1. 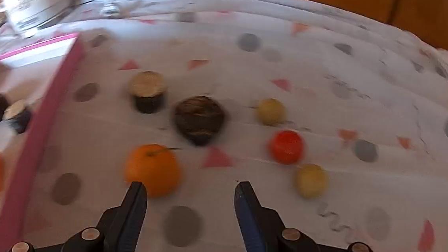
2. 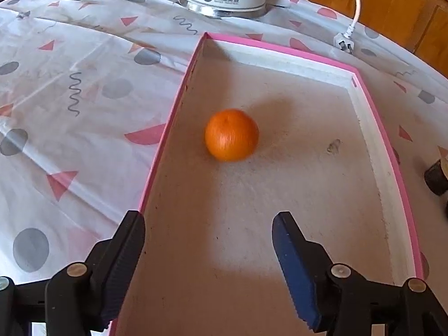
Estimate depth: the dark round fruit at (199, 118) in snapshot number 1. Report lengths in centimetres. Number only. 20.1
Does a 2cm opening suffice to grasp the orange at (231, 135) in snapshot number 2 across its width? no
